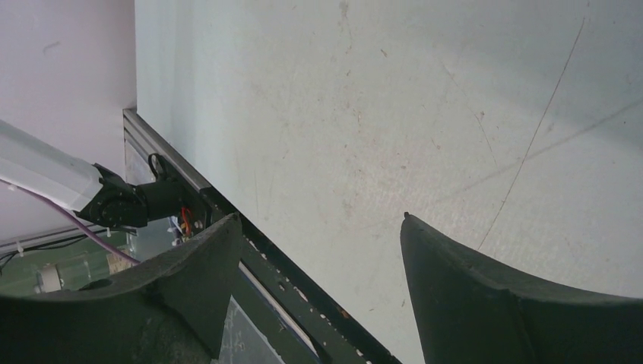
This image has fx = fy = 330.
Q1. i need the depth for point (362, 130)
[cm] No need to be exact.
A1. Approximately 28cm.

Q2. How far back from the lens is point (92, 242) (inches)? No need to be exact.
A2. Approximately 31in.

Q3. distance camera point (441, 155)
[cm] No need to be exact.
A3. Approximately 23cm.

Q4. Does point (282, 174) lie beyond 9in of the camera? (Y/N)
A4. Y.

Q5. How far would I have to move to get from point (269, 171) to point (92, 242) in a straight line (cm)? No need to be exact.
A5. Approximately 67cm.

